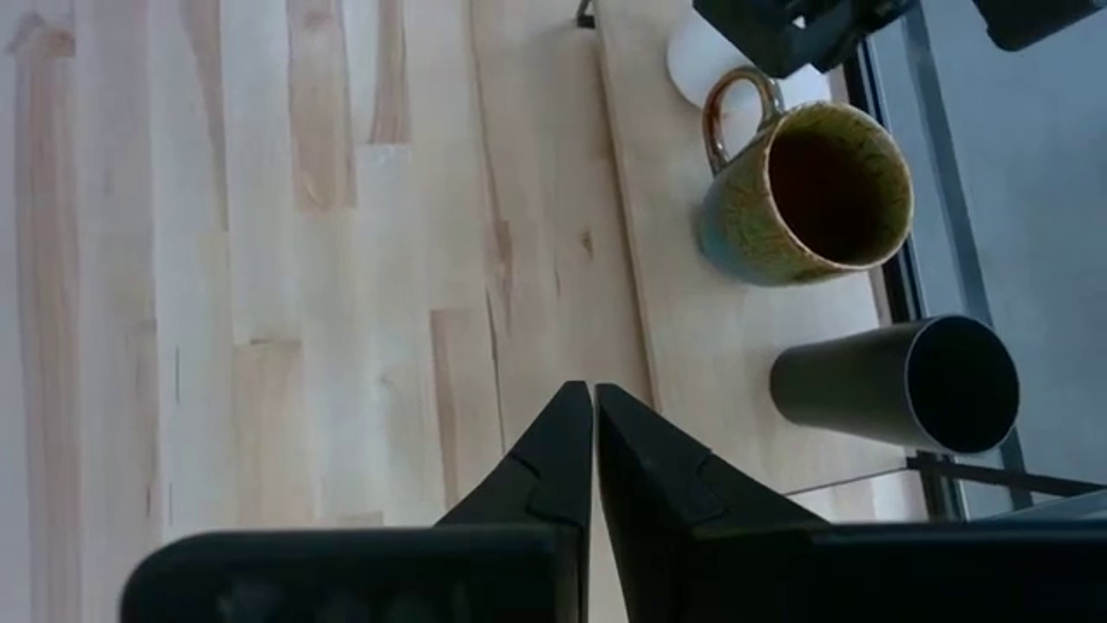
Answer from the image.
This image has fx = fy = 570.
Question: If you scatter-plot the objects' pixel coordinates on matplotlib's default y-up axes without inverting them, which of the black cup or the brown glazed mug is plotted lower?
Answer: the brown glazed mug

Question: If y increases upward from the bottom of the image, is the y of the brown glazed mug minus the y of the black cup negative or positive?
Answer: positive

